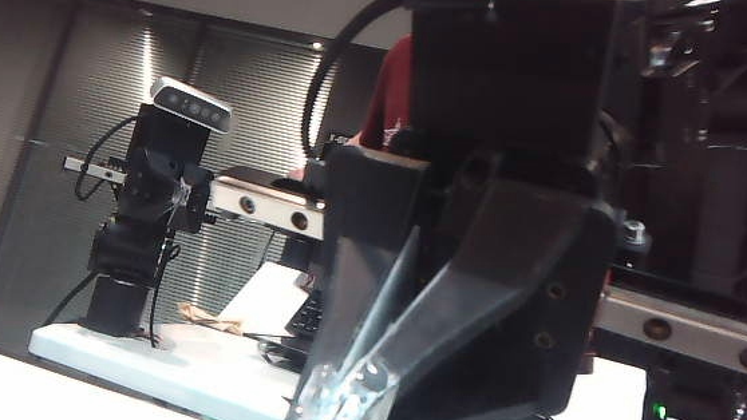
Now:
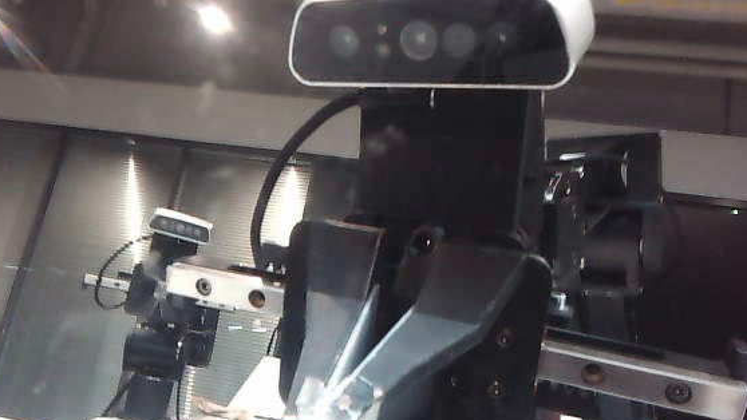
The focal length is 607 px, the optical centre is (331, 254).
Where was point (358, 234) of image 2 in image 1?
moved
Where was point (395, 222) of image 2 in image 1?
moved
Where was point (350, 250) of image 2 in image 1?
moved
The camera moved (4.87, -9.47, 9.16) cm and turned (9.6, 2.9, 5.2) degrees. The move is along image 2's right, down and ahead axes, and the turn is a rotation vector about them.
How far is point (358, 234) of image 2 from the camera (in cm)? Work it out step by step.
In image 1: it moved, so can't triangulate
Depth ≈ 15.1 cm
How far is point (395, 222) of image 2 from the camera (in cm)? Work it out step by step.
In image 1: it moved, so can't triangulate
Depth ≈ 15.7 cm
